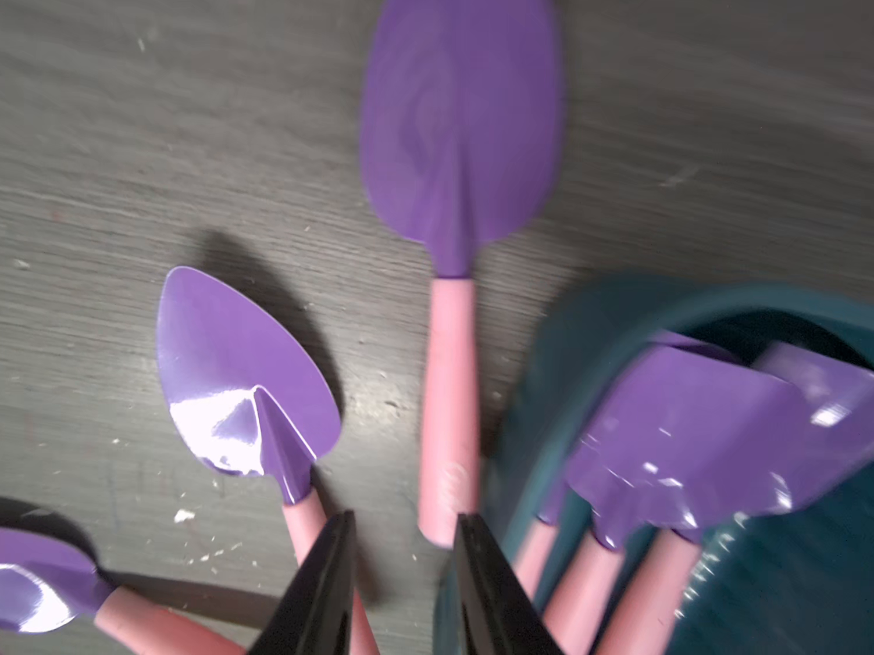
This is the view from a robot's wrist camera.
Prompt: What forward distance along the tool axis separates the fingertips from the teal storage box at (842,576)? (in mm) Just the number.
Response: 43

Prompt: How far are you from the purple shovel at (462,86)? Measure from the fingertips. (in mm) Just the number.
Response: 132

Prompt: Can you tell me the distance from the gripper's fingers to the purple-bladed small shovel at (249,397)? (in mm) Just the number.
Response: 106

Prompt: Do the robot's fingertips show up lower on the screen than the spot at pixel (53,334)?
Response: yes

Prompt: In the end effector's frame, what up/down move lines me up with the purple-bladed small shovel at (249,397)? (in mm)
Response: down by 21

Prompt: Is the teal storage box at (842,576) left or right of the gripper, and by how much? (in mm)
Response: right by 188

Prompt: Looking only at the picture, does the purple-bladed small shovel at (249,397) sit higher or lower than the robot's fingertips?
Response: higher

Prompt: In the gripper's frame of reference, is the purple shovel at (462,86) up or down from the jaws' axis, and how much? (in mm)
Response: up by 92

